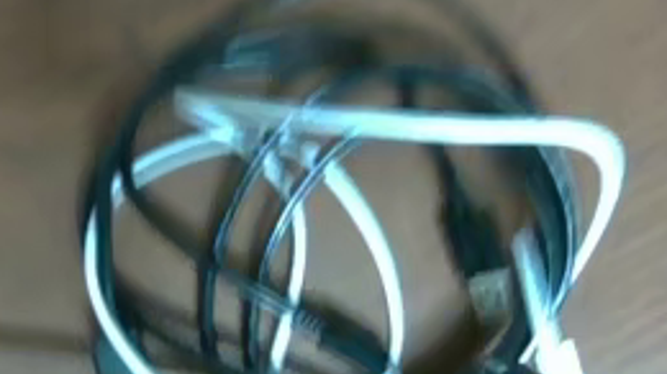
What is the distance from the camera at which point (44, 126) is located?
0.255 m

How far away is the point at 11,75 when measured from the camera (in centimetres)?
25.5

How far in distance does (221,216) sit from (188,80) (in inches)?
1.77

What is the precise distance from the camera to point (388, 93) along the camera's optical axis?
27.3 cm

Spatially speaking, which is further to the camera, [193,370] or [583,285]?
[583,285]

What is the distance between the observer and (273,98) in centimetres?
26.7

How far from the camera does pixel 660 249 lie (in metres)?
0.280

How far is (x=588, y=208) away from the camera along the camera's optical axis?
278 mm

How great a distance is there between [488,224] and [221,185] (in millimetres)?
84

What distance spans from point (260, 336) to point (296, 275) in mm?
22

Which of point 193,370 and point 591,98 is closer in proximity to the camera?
point 193,370

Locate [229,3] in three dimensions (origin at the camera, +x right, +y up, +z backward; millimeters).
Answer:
(-34, 60, -268)

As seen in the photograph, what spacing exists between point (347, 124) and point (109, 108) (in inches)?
3.00

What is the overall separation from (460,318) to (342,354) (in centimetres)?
3.8

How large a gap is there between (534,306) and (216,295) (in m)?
0.098

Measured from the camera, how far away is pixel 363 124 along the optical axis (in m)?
0.270

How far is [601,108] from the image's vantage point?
28.2 centimetres

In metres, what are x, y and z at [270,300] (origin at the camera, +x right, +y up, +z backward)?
(-0.020, -0.035, -0.259)

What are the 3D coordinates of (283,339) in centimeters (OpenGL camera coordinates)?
(-1.6, -4.6, -25.9)

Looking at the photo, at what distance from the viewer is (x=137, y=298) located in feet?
0.834

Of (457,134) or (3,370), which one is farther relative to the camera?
(457,134)
